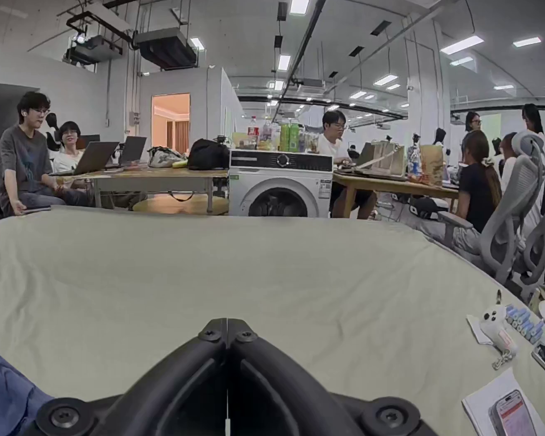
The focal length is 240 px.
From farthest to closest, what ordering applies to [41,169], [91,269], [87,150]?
[41,169], [87,150], [91,269]

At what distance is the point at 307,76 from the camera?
7630mm

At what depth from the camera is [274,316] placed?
38.8cm

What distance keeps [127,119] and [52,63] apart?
245.4 centimetres

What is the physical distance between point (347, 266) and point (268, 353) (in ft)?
1.854

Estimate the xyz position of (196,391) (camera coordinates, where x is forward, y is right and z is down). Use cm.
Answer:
(6.0, -2.2, 5.7)

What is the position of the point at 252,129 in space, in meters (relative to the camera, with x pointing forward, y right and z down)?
(1.612, -0.131, -0.635)

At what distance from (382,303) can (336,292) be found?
0.101 meters

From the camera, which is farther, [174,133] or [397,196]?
[174,133]

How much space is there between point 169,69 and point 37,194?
18.848ft

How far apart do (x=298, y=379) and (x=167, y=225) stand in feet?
2.788

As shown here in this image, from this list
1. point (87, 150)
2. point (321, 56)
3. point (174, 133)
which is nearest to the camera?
point (87, 150)

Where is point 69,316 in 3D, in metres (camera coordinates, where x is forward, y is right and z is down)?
(0.275, -0.339, 0.176)

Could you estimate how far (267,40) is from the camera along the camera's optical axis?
6.448 meters

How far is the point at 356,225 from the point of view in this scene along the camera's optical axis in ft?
3.306

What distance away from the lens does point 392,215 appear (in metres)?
3.812

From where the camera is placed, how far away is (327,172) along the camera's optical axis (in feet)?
4.256

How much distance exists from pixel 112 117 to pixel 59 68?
197.1 cm

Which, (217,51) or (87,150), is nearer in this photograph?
(87,150)

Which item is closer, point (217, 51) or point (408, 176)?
point (408, 176)

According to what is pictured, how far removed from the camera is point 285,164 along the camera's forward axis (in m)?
1.268

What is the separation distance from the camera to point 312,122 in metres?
7.778

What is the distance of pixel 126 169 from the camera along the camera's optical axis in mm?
1093
